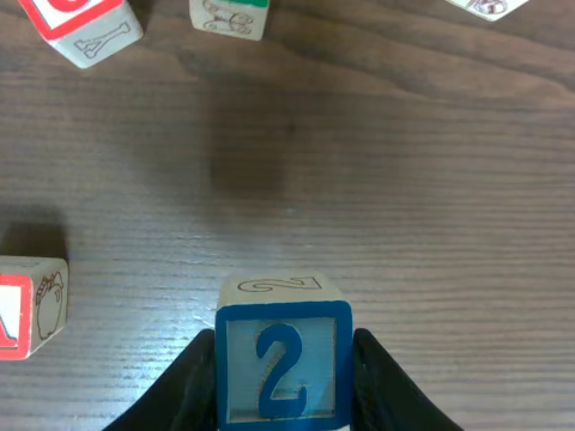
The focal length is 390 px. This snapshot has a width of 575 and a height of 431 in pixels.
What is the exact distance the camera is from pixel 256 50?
0.163 meters

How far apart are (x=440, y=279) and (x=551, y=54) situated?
0.117 metres

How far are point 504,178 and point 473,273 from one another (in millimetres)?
47

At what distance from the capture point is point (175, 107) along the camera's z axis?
16.0 centimetres

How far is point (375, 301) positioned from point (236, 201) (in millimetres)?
78

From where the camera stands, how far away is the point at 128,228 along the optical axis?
0.530ft

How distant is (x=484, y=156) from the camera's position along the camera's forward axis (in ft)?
0.598

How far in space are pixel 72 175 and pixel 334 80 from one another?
0.117 m

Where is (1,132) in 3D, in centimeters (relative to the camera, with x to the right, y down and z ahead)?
(-11.4, -3.3, 15.1)

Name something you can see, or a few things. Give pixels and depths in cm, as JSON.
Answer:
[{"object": "dark wood table", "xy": [466, 240], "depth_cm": 18.4}]

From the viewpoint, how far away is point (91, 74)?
0.155 metres

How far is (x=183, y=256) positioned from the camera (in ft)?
0.544

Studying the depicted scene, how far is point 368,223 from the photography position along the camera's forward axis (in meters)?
0.177

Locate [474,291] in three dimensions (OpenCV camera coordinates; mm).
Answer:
(89, 36, 187)

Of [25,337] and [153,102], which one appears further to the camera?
[153,102]

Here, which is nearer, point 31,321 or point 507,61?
point 31,321

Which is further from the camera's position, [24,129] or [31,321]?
[24,129]

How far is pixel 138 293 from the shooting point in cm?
16.4
